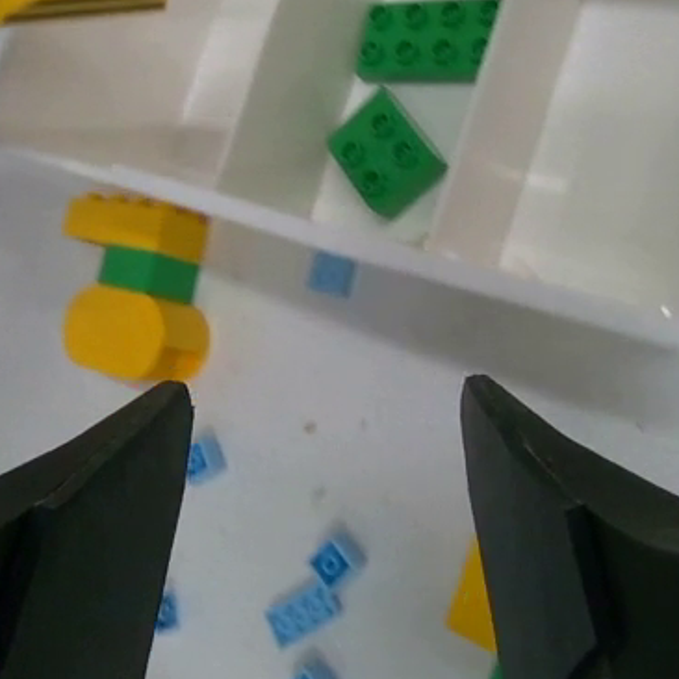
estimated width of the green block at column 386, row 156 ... 0.032 metres
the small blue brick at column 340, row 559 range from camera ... 0.277 metres
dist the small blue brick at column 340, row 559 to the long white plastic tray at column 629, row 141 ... 0.186 metres
